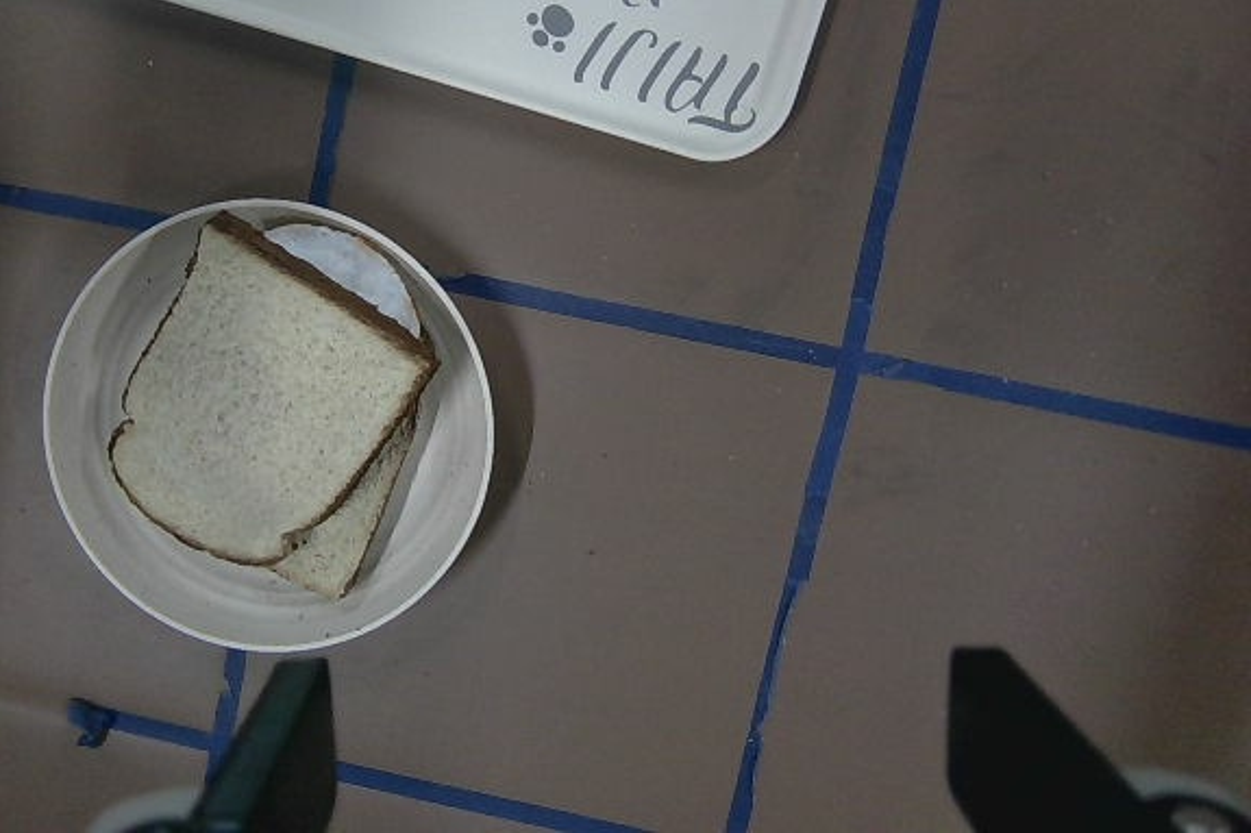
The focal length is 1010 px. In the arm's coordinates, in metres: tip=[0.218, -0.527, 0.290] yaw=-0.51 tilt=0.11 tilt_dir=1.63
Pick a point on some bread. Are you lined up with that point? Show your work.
Bread: at (273, 386)
Spot straight below the gripper: (627, 425)
Offset right in the picture ≈ -0.146 m
Offset up in the picture ≈ 0.024 m
Picture right, in the arm's axes = (cos(yaw), sin(yaw)) = (cos(-0.51), sin(-0.51)) = (0.873, -0.488)
Picture up, in the arm's axes = (-sin(yaw), cos(yaw)) = (0.488, 0.873)
Move = offset right · picture right + offset up · picture up = -0.146 · (0.873, -0.488) + 0.024 · (0.488, 0.873) = (-0.116, 0.092) m
Goal = tip + move = (0.218, -0.527) + (-0.116, 0.092) = (0.102, -0.435) m
Length of the move = √((-0.116)² + 0.092²) = 0.148 m
Lined up (within 0.02 m)? 0.148 ≥ 0.02, so no
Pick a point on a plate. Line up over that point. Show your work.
Plate: at (223, 603)
Spot straight below the gripper: (627, 425)
Offset right in the picture ≈ -0.185 m
Offset up in the picture ≈ -0.077 m
Picture right, in the arm's axes = (cos(yaw), sin(yaw)) = (cos(-0.51), sin(-0.51)) = (0.873, -0.488)
Picture up, in the arm's axes = (-sin(yaw), cos(yaw)) = (0.488, 0.873)
Move = offset right · picture right + offset up · picture up = -0.185 · (0.873, -0.488) + (-0.077) · (0.488, 0.873) = (-0.199, 0.023) m
Goal = tip + move = (0.218, -0.527) + (-0.199, 0.023) = (0.019, -0.504) m
Length of the move = √((-0.199)² + 0.023²) = 0.200 m
Lined up before moving (within 0.02 m)? 0.200 ≥ 0.02, so no
